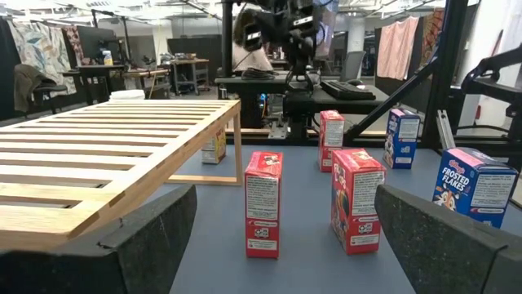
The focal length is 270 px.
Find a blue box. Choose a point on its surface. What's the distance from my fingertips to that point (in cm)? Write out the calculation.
Where the fingertips would meet: pixel (287, 195), depth ≈ 11.0 cm
Blue box: pixel (403, 119), depth ≈ 55.8 cm
Forward = object depth - fingertip depth = 55.8 - 11.0 = 44.8 cm
Right of the fingertips ≈ 28.7 cm
Down from the fingertips ≈ -8.2 cm
Total distance = √(forward² + right² + down²) = √(44.8² + 28.7² + (-8.2)²) = 53.8 cm
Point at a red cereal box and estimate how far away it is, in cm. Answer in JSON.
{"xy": [263, 172], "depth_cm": 30.2}
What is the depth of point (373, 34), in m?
5.300
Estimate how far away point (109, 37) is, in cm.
380.4
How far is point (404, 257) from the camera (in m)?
0.088
